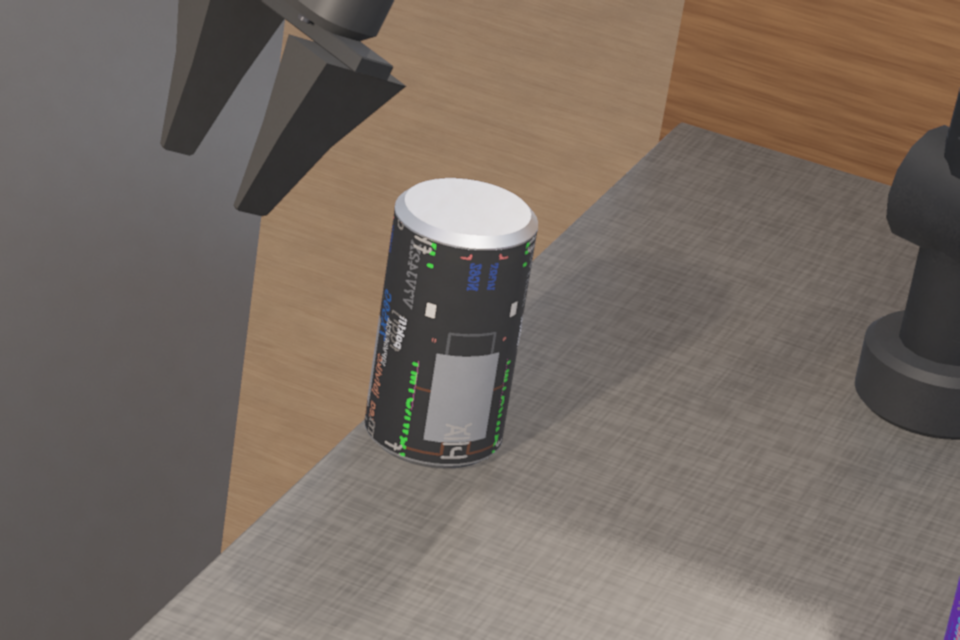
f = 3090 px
<question>ok so the spot at pixel (318,92) and the spot at pixel (924,214), which one is further away from the camera in this shot</question>
<answer>The spot at pixel (924,214)</answer>
<question>Can you tell how far the spot at pixel (375,390) is from the camera?</question>
<answer>About 4.7 ft</answer>
<question>What is the depth value of the can at (450,322)?</question>
<answer>About 4.6 ft</answer>
<question>Kindly provide the distance between the spot at pixel (699,291) and the can at (450,322).</question>
<answer>About 0.9 ft</answer>
